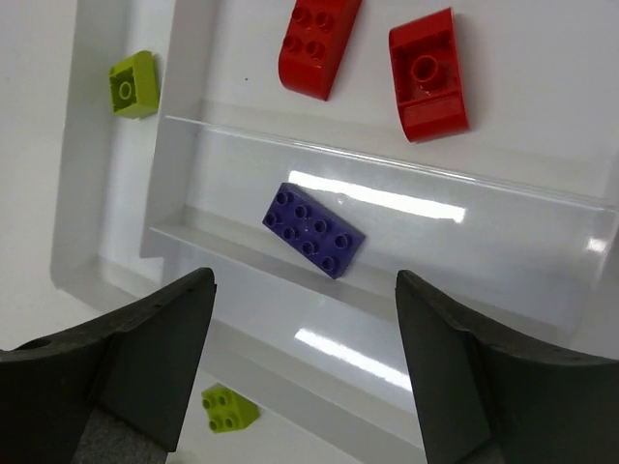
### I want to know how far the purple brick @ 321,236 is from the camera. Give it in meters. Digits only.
0.232

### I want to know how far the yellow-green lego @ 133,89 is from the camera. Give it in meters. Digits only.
0.293

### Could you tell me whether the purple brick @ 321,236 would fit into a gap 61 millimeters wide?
yes

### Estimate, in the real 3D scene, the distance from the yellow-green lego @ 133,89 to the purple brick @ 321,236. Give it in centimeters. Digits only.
19.4

